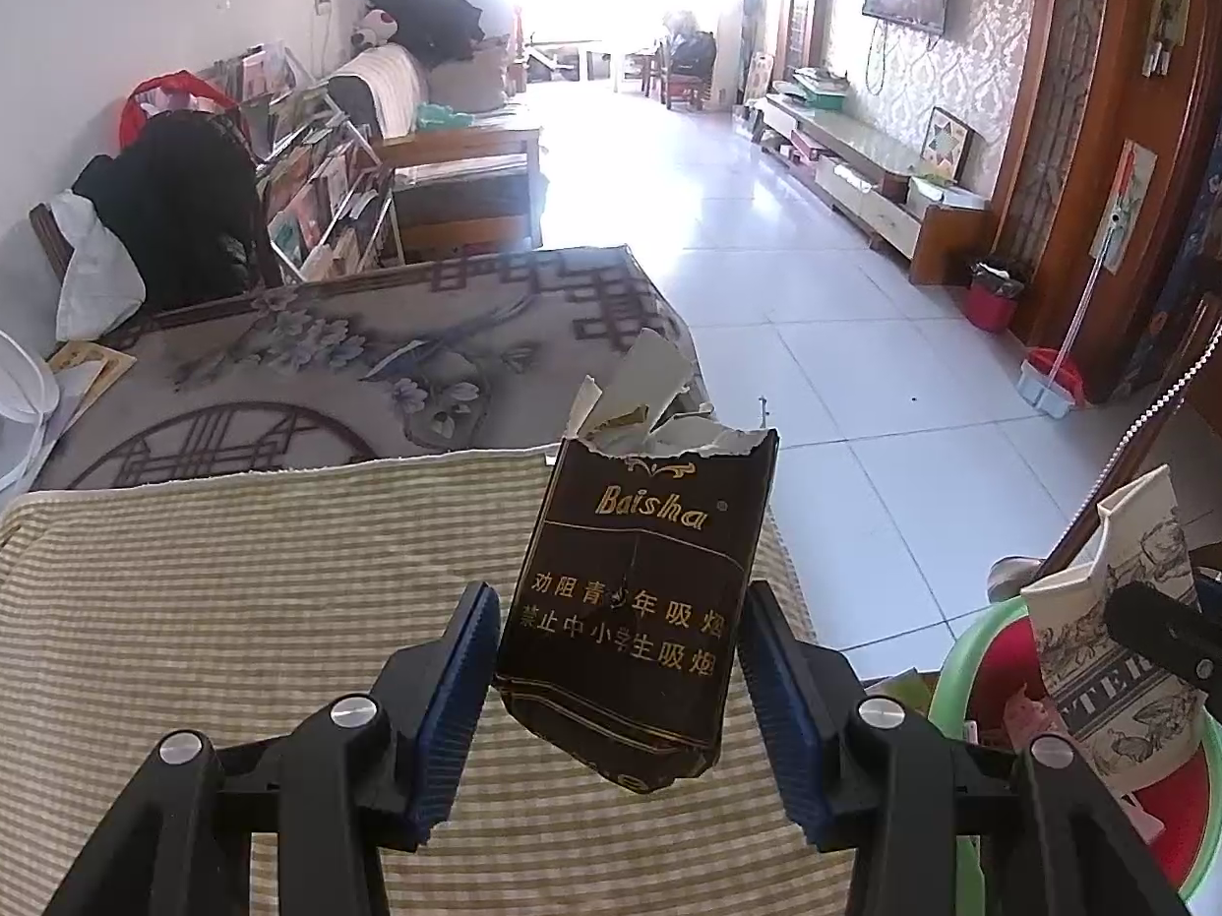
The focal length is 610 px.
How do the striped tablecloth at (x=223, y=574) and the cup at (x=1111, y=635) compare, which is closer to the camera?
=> cup
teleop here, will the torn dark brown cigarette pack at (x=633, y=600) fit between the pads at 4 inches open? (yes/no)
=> yes
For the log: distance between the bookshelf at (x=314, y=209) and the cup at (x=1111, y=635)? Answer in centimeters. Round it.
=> 158
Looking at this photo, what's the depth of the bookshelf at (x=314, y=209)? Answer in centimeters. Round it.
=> 126
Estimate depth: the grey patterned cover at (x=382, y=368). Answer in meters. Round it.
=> 0.55
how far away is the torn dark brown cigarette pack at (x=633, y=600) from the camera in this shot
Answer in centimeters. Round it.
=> 11
